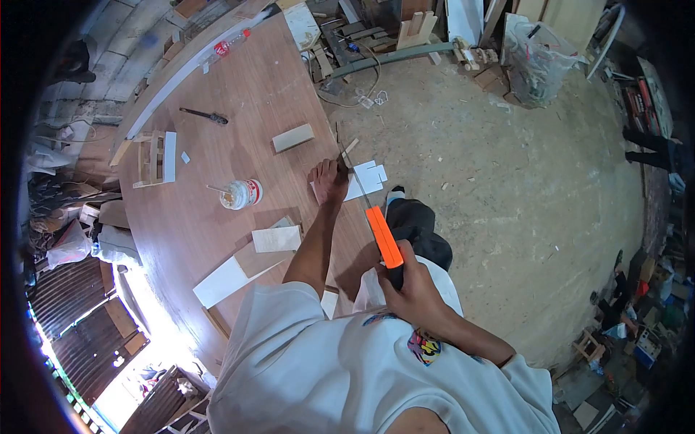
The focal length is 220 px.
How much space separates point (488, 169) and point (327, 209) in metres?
1.252

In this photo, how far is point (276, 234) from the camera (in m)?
0.597

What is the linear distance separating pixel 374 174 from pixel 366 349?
0.451 meters

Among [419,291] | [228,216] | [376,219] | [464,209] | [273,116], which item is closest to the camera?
[419,291]

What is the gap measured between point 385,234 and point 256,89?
24.91 inches

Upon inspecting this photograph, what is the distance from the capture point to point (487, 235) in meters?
1.379

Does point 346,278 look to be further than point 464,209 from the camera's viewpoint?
No

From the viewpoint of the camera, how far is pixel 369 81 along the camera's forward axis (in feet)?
3.932

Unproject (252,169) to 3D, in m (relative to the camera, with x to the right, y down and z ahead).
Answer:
(-0.332, -0.172, 0.618)

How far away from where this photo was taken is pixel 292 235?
0.592 metres

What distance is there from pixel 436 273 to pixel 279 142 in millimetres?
544

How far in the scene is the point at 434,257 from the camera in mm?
514

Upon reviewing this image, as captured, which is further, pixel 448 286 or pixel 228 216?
pixel 228 216

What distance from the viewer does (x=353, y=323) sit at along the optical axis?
29.3cm

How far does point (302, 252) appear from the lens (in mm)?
401

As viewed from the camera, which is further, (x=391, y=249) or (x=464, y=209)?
(x=464, y=209)

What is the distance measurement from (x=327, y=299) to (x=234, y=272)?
13.32 inches

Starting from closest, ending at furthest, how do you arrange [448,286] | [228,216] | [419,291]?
1. [419,291]
2. [448,286]
3. [228,216]

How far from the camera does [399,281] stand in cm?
29.0

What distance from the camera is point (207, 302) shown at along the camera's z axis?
733 millimetres

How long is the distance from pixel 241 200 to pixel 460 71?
151.3 centimetres

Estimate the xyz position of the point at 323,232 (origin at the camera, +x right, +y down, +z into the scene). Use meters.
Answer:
(-0.076, 0.016, 0.464)

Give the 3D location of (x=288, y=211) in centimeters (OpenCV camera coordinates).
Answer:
(-21.3, -4.0, 64.1)
